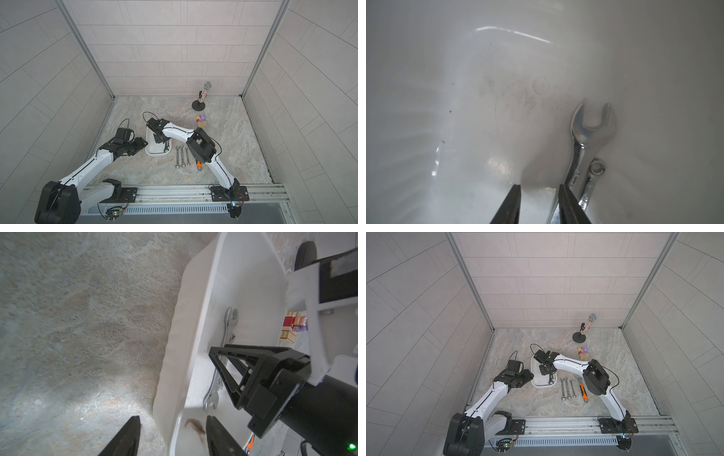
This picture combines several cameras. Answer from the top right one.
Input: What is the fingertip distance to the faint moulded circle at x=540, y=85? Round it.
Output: I estimate 7 cm.
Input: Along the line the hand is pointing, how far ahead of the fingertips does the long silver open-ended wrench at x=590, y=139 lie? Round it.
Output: Approx. 2 cm.
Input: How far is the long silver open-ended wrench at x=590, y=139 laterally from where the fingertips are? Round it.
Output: 4 cm to the right, more or less.
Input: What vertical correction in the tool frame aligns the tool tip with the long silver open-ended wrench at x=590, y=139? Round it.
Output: Just 3 cm up.
